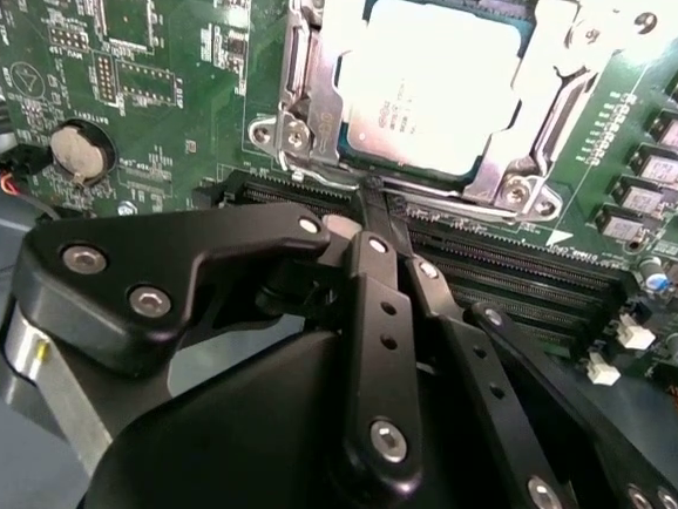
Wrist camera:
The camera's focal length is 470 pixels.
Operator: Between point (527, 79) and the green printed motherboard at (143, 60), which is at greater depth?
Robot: green printed motherboard at (143, 60)
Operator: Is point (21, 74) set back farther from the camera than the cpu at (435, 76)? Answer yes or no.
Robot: Yes
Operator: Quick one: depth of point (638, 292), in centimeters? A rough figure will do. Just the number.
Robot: 15
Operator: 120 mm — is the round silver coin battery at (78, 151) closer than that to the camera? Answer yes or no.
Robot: No
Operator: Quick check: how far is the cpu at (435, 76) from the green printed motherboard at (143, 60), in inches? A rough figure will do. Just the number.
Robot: 4
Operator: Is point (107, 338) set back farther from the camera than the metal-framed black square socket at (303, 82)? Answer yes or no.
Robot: No
